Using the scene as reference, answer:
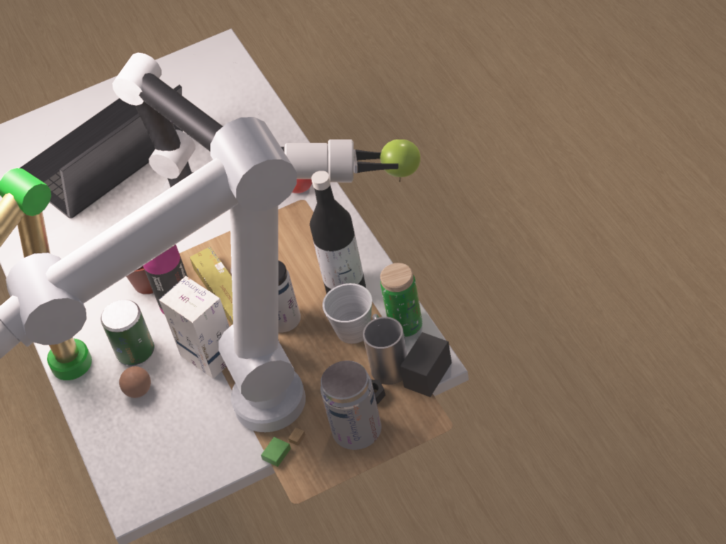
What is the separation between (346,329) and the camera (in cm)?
258.5

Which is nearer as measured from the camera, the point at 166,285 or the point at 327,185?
the point at 327,185

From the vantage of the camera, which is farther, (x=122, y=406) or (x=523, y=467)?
(x=523, y=467)

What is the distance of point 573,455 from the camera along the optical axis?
328.2 centimetres

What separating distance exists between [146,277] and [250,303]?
466mm

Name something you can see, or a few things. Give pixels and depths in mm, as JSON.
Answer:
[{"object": "cup", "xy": [348, 311], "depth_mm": 2656}, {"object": "can", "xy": [127, 332], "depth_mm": 2594}]

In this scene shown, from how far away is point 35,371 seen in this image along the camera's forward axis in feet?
12.020

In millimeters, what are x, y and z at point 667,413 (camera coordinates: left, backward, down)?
(-698, -3320, 324)

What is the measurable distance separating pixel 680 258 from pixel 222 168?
1782mm

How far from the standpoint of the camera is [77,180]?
284.1 centimetres

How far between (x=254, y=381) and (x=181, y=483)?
230mm

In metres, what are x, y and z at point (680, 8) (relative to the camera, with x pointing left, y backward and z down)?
(-0.926, -4.220, -0.769)

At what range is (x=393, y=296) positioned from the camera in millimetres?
2531

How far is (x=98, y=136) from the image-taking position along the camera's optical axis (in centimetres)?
307.5

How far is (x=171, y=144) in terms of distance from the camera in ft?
9.177

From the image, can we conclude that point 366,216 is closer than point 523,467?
No

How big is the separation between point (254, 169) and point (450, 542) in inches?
53.40

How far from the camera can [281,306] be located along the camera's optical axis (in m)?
2.608
